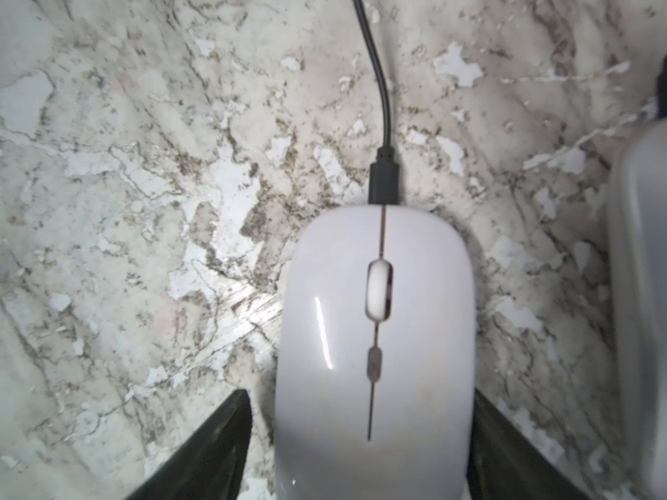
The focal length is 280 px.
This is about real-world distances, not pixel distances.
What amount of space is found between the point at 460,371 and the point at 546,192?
64mm

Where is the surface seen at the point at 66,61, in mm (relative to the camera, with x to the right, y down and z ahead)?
(-104, -69, 115)

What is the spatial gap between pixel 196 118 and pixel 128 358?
0.091 m

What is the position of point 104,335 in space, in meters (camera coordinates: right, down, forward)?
(-0.091, 0.032, 0.116)

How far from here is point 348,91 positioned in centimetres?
9.9

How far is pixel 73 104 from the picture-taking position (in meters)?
0.115

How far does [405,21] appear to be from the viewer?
3.76 inches

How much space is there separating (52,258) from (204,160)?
74 millimetres

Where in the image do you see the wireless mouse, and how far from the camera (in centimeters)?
(377,324), 7.4 centimeters

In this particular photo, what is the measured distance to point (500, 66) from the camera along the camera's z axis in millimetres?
92

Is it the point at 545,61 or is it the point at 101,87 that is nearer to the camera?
the point at 545,61

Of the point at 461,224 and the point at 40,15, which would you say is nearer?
the point at 461,224

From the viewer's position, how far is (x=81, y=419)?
119 mm

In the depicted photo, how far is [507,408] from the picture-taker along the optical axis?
3.72 inches

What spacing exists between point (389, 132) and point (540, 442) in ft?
0.369

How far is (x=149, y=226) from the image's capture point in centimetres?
11.2

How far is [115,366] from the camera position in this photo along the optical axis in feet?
0.379
